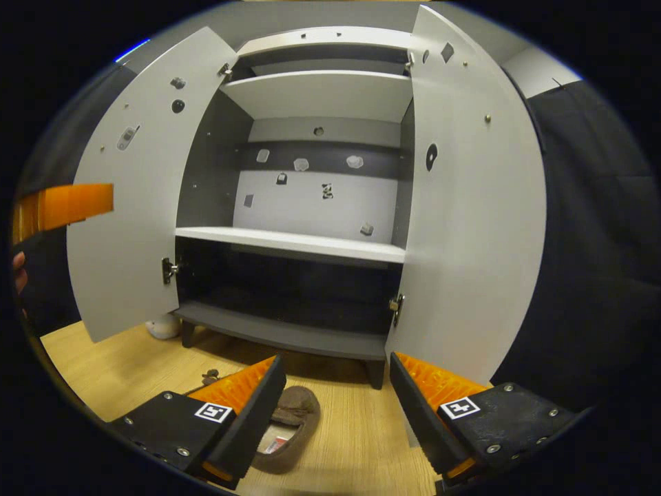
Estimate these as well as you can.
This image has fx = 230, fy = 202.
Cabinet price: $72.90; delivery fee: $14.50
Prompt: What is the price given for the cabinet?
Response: The cabinet's price is given as $72.90.

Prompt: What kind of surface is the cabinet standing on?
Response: A light wood-look floor

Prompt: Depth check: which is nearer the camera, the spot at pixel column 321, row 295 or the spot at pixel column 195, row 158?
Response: Comparing how far the spot at pixel column 321, row 295 and the spot at pixel column 195, row 158 are from the camera, the nearer is the spot at pixel column 195, row 158.

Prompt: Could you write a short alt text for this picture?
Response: A wide-angle view from a gripper facing an open, empty cabinet with white doors and dark shelves.

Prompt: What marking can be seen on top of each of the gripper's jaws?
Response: Each jaw has a small black-and-white square marker on it.

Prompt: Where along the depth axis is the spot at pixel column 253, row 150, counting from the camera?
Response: The distance between the lens and the spot at pixel column 253, row 150 is 669 mm.

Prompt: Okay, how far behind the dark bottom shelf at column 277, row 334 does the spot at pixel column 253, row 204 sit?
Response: The difference in camera distance, the spot at pixel column 253, row 204 minus the dark bottom shelf at column 277, row 334, is 298 mm.

